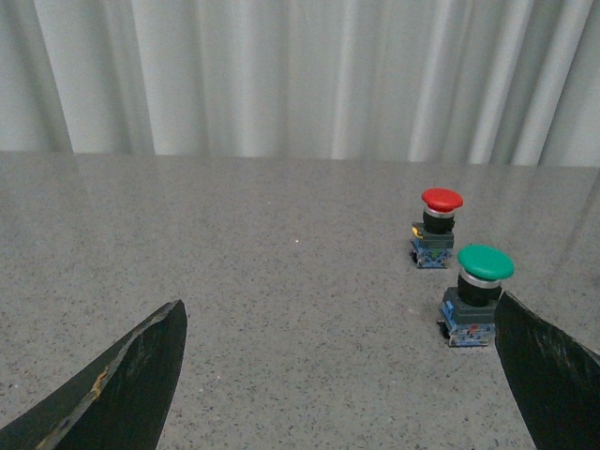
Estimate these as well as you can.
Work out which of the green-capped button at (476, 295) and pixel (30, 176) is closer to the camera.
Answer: The nearer one is the green-capped button at (476, 295).
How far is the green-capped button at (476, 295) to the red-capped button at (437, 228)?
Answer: Just about 10.8 centimetres.
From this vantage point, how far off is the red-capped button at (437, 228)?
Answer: It's roughly 36.4 centimetres from the lens.
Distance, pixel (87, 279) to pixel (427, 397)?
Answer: It comes to 31.4 centimetres.
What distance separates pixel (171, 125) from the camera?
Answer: It's roughly 65.3 centimetres from the lens.
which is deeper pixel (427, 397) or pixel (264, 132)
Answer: It would be pixel (264, 132).
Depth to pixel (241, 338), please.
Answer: Its depth is about 29.2 centimetres.
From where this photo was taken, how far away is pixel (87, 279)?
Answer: Somewhere near 35.6 centimetres.
